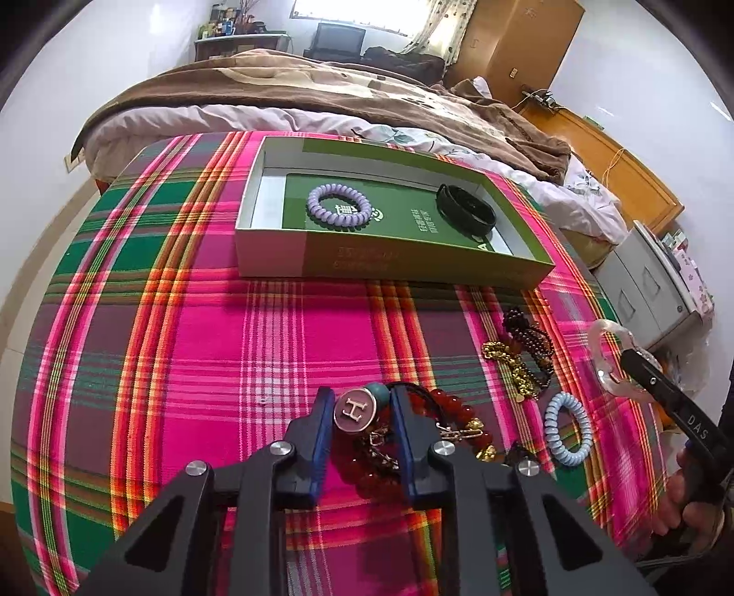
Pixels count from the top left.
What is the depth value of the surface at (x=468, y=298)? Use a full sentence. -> Seen from the camera, the surface at (x=468, y=298) lies at a depth of 0.195 meters.
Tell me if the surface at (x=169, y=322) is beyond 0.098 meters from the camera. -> Yep
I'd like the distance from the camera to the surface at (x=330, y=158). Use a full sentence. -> In camera coordinates, the surface at (x=330, y=158) has a depth of 0.235 meters.
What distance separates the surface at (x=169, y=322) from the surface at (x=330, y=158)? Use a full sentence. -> The actual distance between the surface at (x=169, y=322) and the surface at (x=330, y=158) is close to 0.203 meters.
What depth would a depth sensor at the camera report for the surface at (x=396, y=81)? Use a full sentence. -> Looking through the camera, the surface at (x=396, y=81) is about 1.227 meters away.
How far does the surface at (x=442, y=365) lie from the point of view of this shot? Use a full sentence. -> In this image, the depth of the surface at (x=442, y=365) is roughly 0.158 meters.
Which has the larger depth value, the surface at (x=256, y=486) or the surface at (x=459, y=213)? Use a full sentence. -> Ranking the surface at (x=256, y=486) and the surface at (x=459, y=213) by depth, the farther comes out as the surface at (x=459, y=213).
